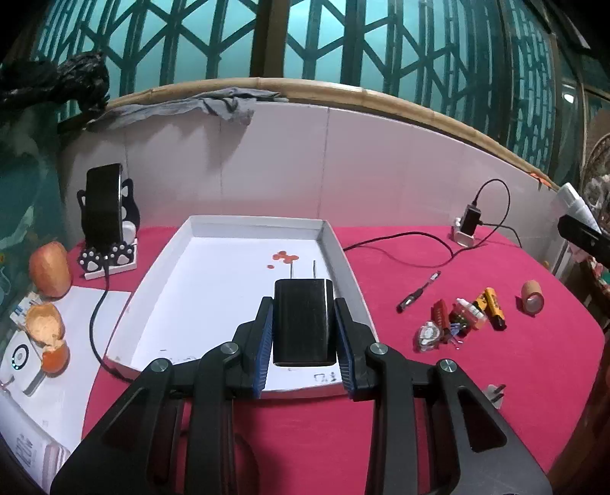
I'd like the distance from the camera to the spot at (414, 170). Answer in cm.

47.9 cm

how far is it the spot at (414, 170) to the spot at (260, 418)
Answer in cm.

54.5 cm

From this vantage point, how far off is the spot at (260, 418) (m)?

0.163 m

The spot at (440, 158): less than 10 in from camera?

no

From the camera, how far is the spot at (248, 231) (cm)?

41.4 cm

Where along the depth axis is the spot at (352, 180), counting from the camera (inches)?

18.2 in

